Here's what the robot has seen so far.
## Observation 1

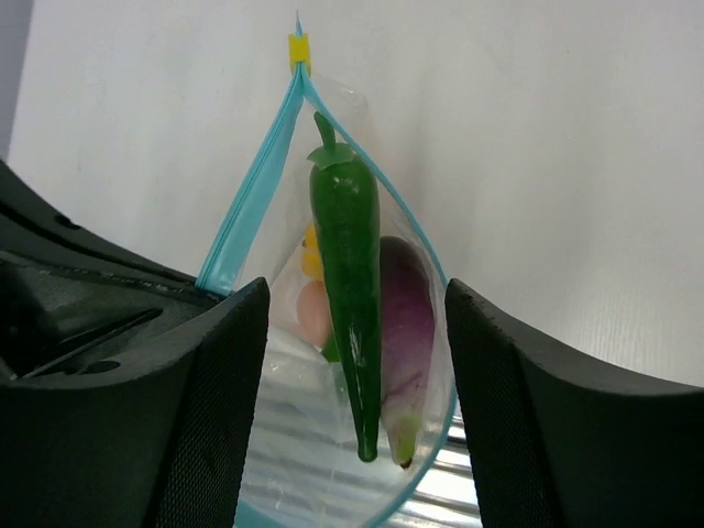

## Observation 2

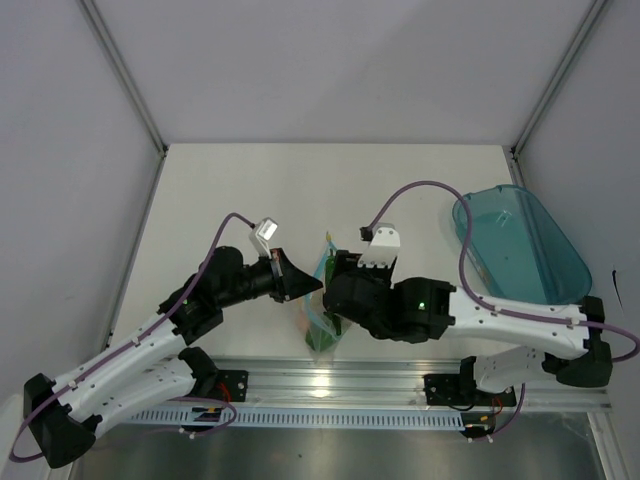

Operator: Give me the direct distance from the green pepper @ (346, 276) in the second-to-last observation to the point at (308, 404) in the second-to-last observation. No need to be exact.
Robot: roughly 22 centimeters
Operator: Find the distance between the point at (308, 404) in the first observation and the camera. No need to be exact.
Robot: roughly 40 centimeters
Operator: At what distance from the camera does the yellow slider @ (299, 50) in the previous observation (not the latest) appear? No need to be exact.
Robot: roughly 44 centimeters
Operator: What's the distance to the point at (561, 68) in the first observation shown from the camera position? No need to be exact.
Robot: roughly 38 centimeters
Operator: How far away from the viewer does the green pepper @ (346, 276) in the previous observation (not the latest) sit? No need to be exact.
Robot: roughly 22 centimeters
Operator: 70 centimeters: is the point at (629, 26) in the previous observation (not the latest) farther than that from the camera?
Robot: no
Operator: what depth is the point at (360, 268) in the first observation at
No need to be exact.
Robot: roughly 22 centimeters
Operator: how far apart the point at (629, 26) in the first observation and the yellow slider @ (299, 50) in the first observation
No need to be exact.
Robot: roughly 30 centimeters
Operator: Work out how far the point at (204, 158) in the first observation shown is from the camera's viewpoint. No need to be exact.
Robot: roughly 46 centimeters
